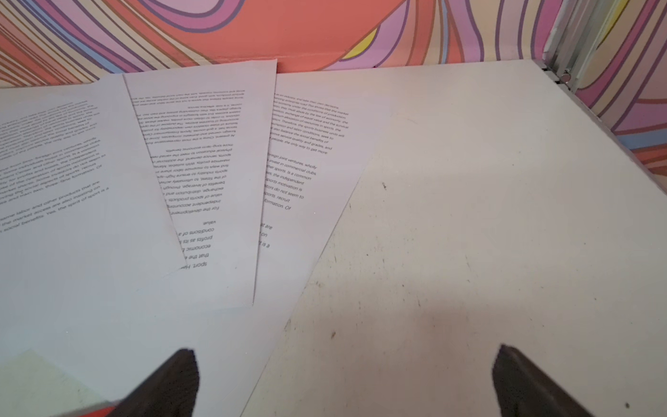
1. Report the depth value at the point at (456,117).
[1] 58.6 centimeters [2] 29.5 centimeters
[2]
2. Depth reading at the point at (603,89)?
[1] 57.7 centimeters [2] 103.5 centimeters [3] 185.6 centimeters [4] 32.1 centimeters
[4]
3. the depth at the point at (32,250)?
[1] 22.4 centimeters [2] 14.8 centimeters
[1]
